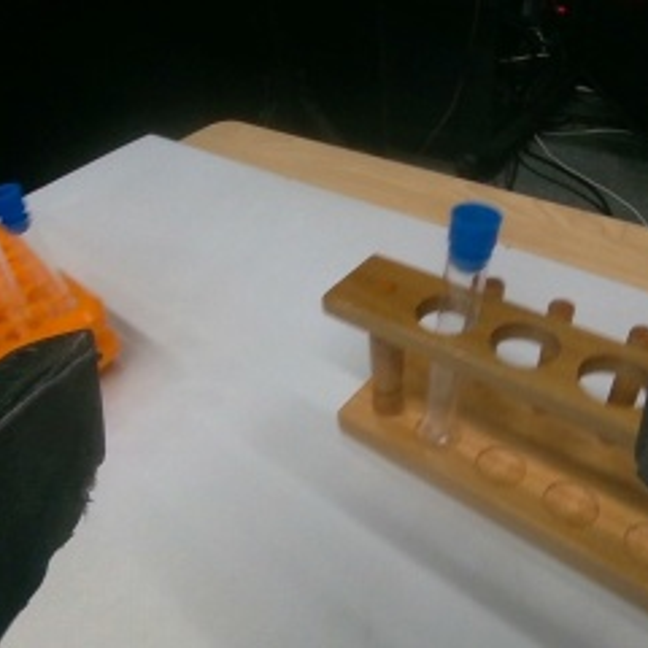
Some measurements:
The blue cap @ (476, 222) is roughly 1.4 centimetres across.
